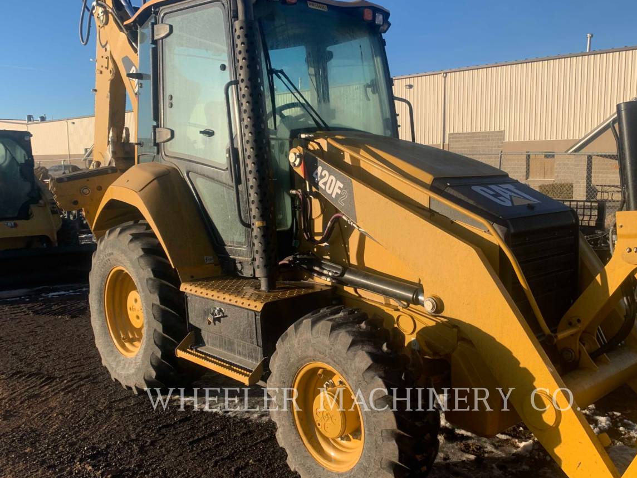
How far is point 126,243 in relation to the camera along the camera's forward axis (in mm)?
4586

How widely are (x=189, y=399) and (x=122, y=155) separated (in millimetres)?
2891

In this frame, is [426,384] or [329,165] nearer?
[426,384]

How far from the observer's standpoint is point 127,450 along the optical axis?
3911 millimetres

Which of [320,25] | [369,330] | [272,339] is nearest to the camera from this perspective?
[369,330]

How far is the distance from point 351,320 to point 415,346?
0.41 m

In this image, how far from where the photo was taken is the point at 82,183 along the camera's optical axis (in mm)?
5805

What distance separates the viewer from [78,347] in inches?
241

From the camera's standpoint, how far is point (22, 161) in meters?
10.7

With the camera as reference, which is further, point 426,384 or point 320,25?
point 320,25

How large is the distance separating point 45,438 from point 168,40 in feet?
9.73

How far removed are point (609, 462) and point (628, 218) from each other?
110 cm

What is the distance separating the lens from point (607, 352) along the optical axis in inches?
132

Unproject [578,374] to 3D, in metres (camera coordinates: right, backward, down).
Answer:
(1.41, -3.10, 0.73)

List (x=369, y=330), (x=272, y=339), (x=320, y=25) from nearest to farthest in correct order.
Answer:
(x=369, y=330)
(x=272, y=339)
(x=320, y=25)

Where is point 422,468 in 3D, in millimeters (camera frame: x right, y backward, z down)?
(502, -2802, 1107)

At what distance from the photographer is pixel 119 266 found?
477cm

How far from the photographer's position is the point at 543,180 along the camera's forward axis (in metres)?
23.5

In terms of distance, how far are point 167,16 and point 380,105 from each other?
1713 mm

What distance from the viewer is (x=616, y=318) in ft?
11.7

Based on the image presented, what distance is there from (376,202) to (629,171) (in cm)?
130

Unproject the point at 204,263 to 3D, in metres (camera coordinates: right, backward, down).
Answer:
(-0.82, -4.28, 0.18)
